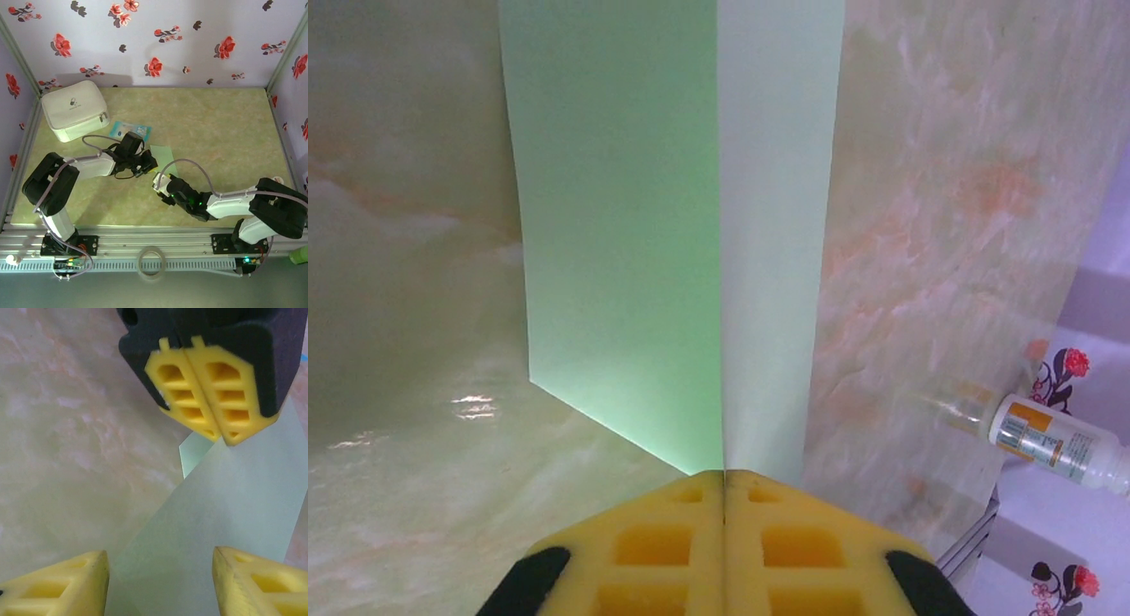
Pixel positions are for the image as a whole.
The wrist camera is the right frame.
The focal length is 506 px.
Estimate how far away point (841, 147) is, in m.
0.162
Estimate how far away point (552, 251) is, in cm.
9.4
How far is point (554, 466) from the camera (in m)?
0.121
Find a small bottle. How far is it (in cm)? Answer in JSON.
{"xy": [1041, 439], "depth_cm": 41.9}
